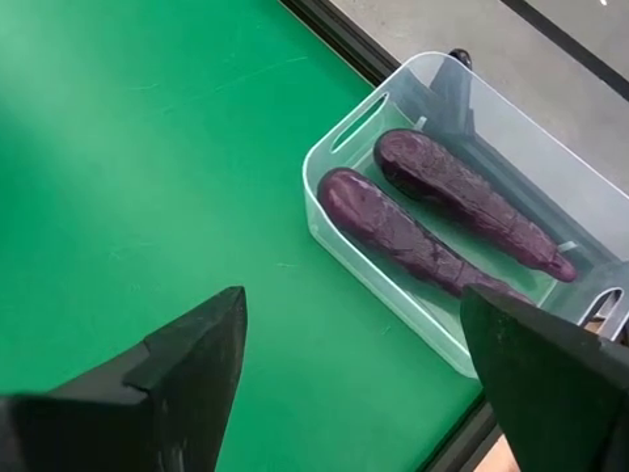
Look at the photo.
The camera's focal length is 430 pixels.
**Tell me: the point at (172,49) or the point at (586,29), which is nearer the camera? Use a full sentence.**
Comparing the point at (172,49) and the point at (586,29), the smaller distance from the camera belongs to the point at (172,49).

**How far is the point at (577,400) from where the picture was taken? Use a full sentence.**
The point at (577,400) has a depth from the camera of 6.6 centimeters.

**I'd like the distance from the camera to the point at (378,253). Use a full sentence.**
Seen from the camera, the point at (378,253) lies at a depth of 29.7 centimeters.

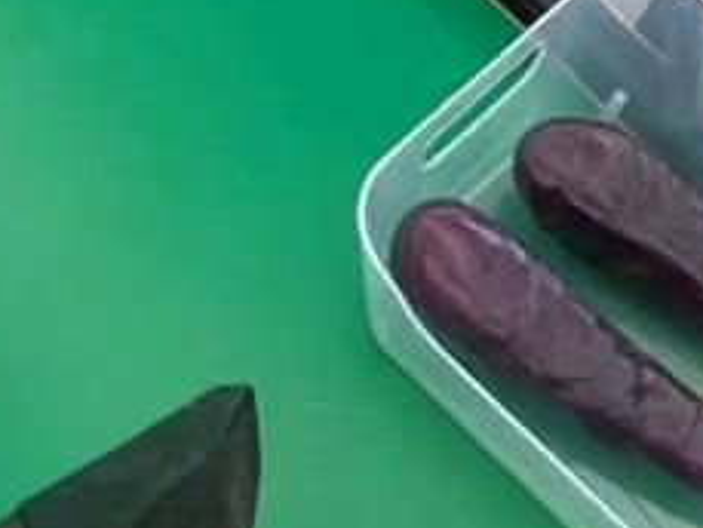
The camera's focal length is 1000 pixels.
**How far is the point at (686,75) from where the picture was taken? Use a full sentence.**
The point at (686,75) has a depth from the camera of 33.2 centimeters.

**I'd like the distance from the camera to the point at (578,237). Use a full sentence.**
Seen from the camera, the point at (578,237) lies at a depth of 33.1 centimeters.

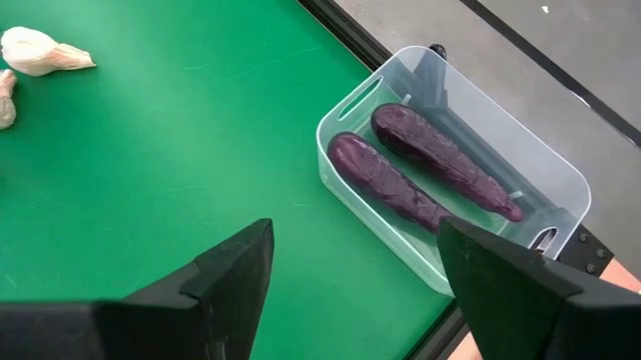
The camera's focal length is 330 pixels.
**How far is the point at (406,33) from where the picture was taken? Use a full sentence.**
The point at (406,33) has a depth from the camera of 141.6 centimeters.

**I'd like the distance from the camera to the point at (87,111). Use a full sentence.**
Seen from the camera, the point at (87,111) lies at a depth of 31.8 centimeters.

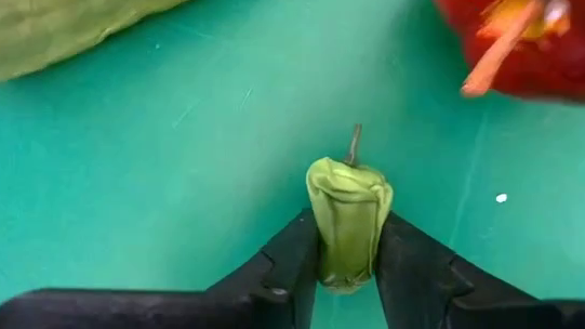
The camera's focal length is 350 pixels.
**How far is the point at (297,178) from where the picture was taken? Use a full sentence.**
The point at (297,178) has a depth from the camera of 12.7 centimeters.

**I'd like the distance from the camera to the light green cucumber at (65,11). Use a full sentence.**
Seen from the camera, the light green cucumber at (65,11) lies at a depth of 10.4 centimeters.

